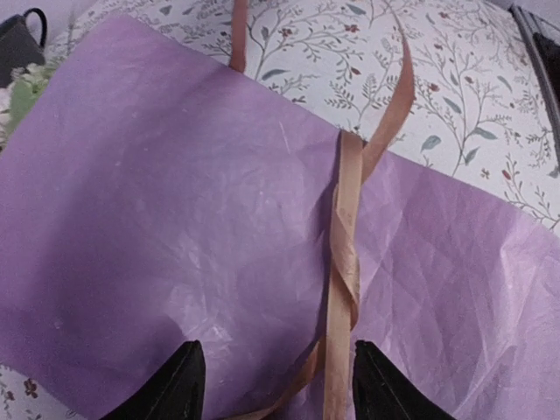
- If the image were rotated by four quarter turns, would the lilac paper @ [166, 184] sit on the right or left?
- left
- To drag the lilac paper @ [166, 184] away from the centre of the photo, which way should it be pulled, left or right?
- left
